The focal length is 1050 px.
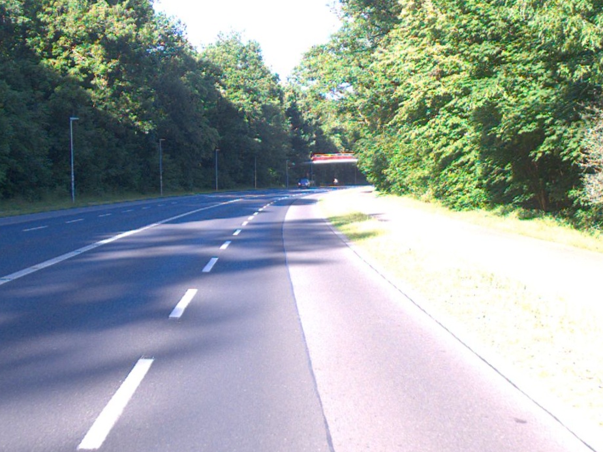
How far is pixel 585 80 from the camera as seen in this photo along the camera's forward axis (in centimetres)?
2500

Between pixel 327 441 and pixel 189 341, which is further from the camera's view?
pixel 189 341

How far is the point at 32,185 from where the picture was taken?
64.9 meters

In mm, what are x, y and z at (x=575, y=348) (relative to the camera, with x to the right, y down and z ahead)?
(2593, 1104, 10055)

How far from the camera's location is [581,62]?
25.4 meters

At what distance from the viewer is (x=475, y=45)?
110 ft

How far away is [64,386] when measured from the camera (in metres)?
8.19

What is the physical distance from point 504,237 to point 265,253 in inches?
338

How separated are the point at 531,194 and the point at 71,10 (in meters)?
44.3

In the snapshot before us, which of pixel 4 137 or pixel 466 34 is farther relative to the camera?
pixel 4 137

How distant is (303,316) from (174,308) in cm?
166

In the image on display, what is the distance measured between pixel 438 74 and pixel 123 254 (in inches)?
1025

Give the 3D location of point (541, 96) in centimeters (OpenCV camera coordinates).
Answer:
(624, -319, 2733)

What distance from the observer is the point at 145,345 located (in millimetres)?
10241

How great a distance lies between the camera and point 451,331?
1153cm

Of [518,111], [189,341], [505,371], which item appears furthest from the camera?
[518,111]

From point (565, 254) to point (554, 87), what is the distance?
31.3ft

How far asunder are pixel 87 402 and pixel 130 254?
50.4ft

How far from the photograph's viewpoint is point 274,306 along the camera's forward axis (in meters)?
13.5

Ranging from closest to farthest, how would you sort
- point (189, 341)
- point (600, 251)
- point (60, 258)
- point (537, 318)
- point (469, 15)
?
point (189, 341) < point (537, 318) < point (60, 258) < point (600, 251) < point (469, 15)

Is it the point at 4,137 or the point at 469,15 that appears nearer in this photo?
the point at 469,15

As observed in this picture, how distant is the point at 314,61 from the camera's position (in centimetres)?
7490

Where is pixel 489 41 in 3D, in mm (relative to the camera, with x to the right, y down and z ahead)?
(5757, -5391, 32230)
